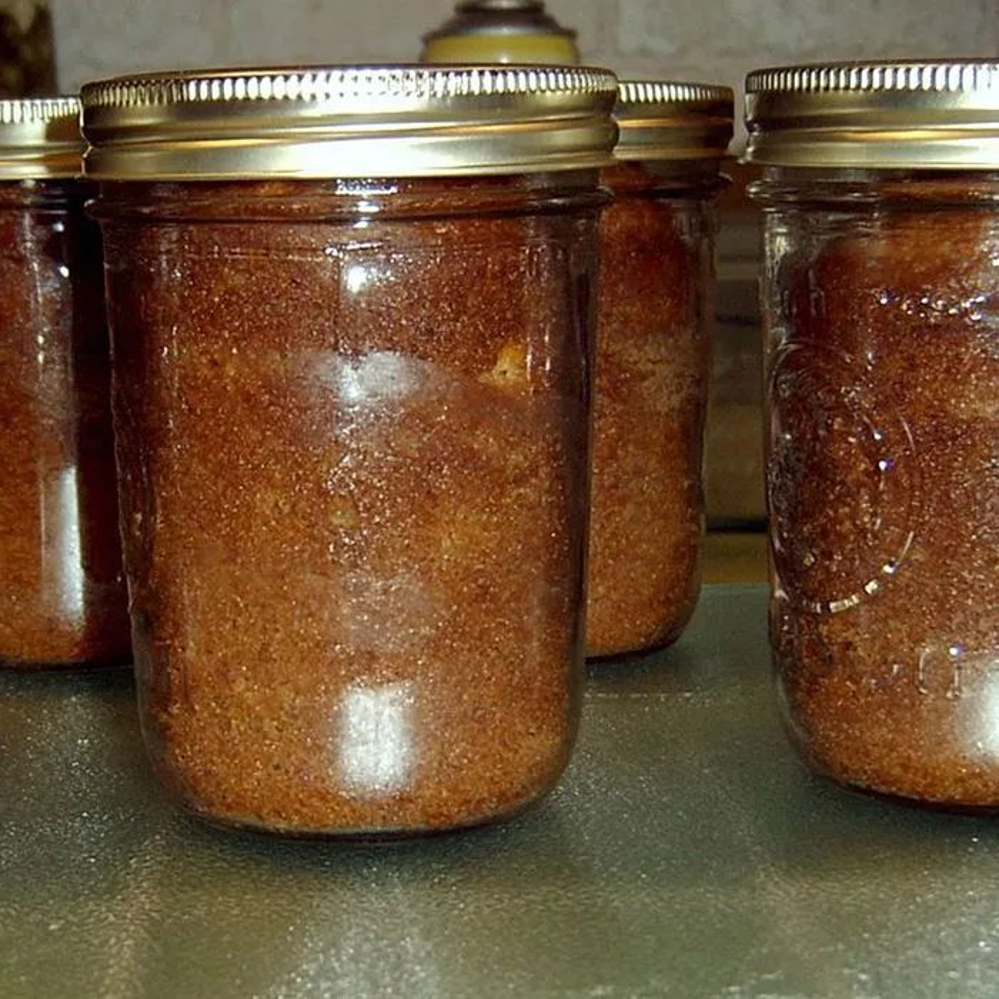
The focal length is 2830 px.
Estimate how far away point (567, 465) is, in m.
0.51
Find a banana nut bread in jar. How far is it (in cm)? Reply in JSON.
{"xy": [353, 433], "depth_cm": 48.6}
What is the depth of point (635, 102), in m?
0.57
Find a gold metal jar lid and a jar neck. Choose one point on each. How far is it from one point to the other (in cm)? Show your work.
Gold metal jar lid: pixel (347, 122), depth ≈ 46.8 cm
Jar neck: pixel (353, 196), depth ≈ 47.5 cm
Offset in the image plane ≈ 1.2 cm
Depth offset = 47.5 − 46.8 = 0.7 cm
Straight-line distance = √(offset in the image plane² + depth offset²) = √(1.2² + 0.7²) = 1.4 cm
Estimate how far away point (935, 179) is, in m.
0.49
